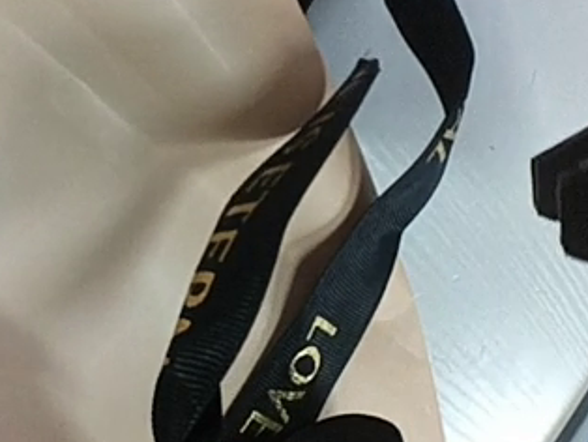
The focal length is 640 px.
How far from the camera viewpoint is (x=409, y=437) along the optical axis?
19.2 cm

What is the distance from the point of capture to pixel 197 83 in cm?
13.4

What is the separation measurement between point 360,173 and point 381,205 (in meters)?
0.010

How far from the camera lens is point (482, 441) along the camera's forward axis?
0.848 feet

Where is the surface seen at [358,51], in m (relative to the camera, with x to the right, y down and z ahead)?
(0.021, -0.051, 0.191)

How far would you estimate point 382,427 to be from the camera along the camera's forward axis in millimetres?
158

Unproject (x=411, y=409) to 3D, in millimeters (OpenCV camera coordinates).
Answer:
(37, 58, 191)

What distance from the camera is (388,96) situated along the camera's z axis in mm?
199

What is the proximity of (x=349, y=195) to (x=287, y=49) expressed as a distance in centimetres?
3.9

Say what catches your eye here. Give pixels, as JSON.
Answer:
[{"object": "ribbon", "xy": [236, 339]}]

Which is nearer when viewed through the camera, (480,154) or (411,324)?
(411,324)

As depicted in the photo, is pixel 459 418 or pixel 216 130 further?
pixel 459 418

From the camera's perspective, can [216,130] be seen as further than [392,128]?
No

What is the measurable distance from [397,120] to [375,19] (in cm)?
3.3

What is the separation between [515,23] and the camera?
0.739ft

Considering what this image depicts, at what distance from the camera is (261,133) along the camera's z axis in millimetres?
145

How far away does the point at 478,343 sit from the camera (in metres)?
0.242

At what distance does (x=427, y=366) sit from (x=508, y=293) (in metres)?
0.071
